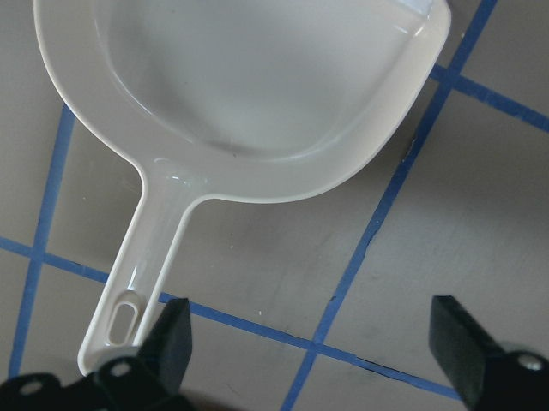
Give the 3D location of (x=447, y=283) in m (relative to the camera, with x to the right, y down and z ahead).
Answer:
(0.136, 0.065, 0.328)

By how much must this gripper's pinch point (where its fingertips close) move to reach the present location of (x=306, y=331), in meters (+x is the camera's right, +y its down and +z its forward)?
(0.010, 0.070, 0.181)

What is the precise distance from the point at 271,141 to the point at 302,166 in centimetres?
2.8

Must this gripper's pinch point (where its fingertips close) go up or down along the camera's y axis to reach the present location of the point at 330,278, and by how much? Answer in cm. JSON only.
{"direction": "down", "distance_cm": 2.2}

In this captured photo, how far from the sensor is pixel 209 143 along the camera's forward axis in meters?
0.285

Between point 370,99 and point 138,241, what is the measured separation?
0.584 ft

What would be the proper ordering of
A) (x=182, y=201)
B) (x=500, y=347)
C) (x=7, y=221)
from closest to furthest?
(x=500, y=347)
(x=182, y=201)
(x=7, y=221)

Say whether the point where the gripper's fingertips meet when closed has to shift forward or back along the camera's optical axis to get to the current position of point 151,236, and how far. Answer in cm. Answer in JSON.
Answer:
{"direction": "forward", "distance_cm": 8.1}

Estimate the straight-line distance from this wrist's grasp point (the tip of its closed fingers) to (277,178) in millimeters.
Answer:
140

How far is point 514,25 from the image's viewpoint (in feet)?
0.876

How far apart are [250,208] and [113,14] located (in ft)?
0.522

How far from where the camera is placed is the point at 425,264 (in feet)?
1.057

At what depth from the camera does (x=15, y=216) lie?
303mm

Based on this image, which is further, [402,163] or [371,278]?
[371,278]

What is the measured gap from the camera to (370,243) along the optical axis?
0.316m

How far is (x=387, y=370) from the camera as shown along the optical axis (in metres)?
0.355

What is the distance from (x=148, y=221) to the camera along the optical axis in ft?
0.788

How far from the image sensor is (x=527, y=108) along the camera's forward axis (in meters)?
0.284

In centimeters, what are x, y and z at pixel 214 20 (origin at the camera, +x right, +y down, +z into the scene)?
(-4.3, -12.0, 25.9)

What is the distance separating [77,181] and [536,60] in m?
0.337

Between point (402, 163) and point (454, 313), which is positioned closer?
point (454, 313)

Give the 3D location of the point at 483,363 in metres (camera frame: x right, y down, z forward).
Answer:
(0.054, 0.043, 0.107)

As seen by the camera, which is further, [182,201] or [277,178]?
[277,178]

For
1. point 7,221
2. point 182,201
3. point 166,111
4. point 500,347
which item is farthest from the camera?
point 7,221

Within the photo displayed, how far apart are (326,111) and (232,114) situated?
65 millimetres

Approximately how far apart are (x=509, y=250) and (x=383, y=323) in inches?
4.60

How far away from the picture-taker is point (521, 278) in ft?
1.077
